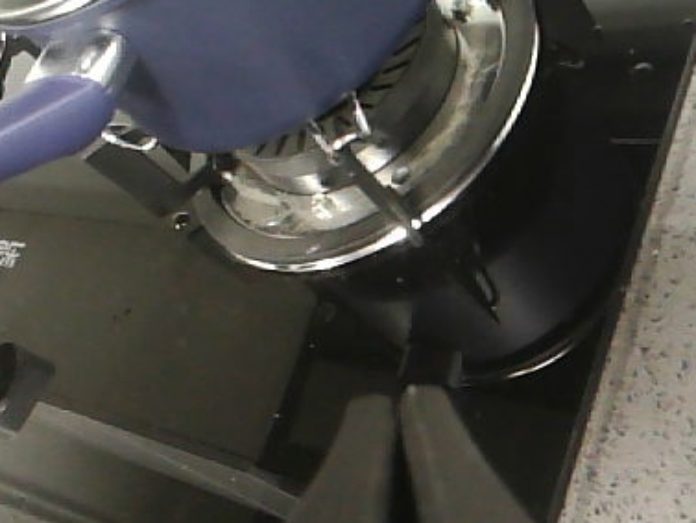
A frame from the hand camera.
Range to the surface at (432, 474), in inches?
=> 3.6 inches or so.
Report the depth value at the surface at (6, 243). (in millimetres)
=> Approximately 525 millimetres.
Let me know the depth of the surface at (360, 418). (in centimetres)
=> I'd say 10.5 centimetres.
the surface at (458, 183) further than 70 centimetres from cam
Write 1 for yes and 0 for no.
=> 0
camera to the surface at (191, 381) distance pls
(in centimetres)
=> Roughly 38.2 centimetres.
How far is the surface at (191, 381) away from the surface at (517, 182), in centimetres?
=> I get 15.7 centimetres.
